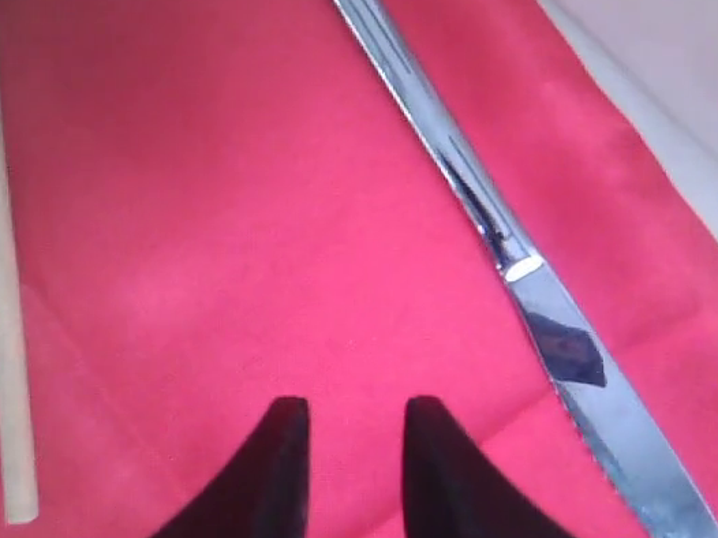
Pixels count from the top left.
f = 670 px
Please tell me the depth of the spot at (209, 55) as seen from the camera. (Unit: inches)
6.6
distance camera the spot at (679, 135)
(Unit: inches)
6.6
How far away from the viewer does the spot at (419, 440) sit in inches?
4.0
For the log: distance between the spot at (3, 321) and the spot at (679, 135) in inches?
6.7
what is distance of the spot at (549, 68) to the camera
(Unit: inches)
6.6
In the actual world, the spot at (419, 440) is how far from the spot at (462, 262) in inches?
3.0
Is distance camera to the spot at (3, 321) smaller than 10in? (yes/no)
Yes.
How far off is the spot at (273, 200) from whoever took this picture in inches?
6.6
